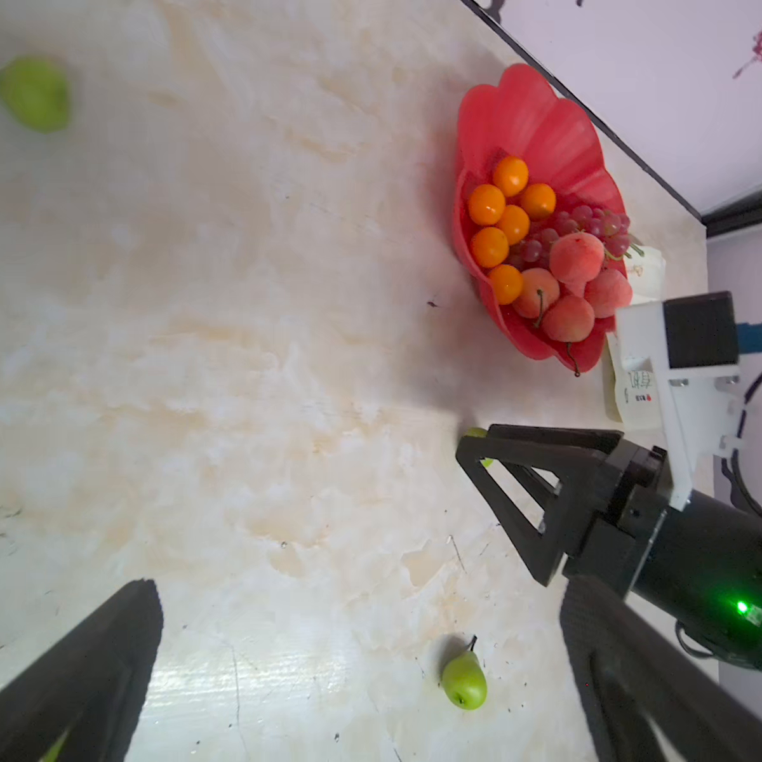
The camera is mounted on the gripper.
in the photo, which way should the gripper shift sideways to get in line with the red fruit bowl at (514, 120)?

Right

Is the orange ball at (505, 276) to the left of the tool center point of the end effector? (Y/N)

N

Considering only the image's vertical axis, to reach the orange ball, which way does the red fruit bowl at (514, 120) need to move?

Down

